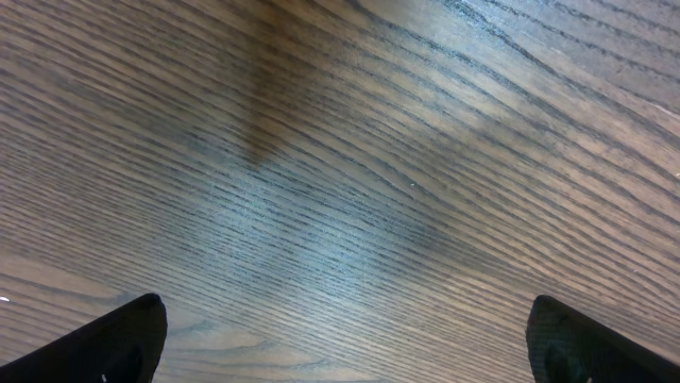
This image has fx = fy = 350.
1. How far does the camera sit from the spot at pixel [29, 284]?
6.2in
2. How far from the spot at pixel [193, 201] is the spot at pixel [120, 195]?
1.1in
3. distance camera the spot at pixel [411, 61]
4.2in
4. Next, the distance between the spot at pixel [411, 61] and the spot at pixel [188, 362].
7.1in
